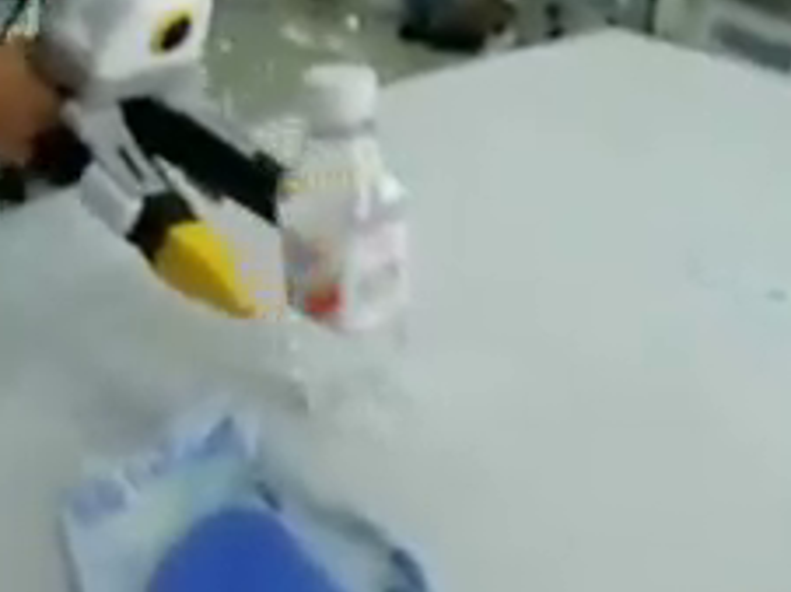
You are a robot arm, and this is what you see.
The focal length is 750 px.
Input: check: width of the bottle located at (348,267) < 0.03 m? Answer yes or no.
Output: No.
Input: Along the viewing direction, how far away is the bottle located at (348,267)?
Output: Approx. 32.9 cm.
